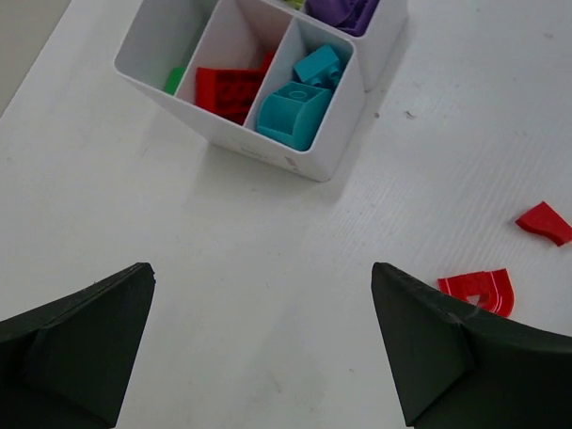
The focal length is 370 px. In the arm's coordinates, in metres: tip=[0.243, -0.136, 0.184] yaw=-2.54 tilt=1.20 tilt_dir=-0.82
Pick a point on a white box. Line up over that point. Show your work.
White box: pixel (192, 33)
Spot straight below the gripper: (343, 304)
Gap right in the image ≈ -0.095 m
Gap up in the image ≈ 0.223 m
Image right, in the arm's axes = (cos(yaw), sin(yaw)) = (cos(-2.54), sin(-2.54)) = (-0.824, -0.566)
Image up, in the arm's axes = (-sin(yaw), cos(yaw)) = (0.566, -0.824)
Move = gap right × image right + gap up × image up = -0.095 × (-0.824, -0.566) + 0.223 × (0.566, -0.824) = (0.204, -0.130) m
Target = tip + move = (0.243, -0.136) + (0.204, -0.130) = (0.447, -0.266) m
Distance to move = √(0.204² + (-0.130)²) = 0.242 m
Lined up already (within 0.02 m)? 0.242 ≥ 0.02, so no
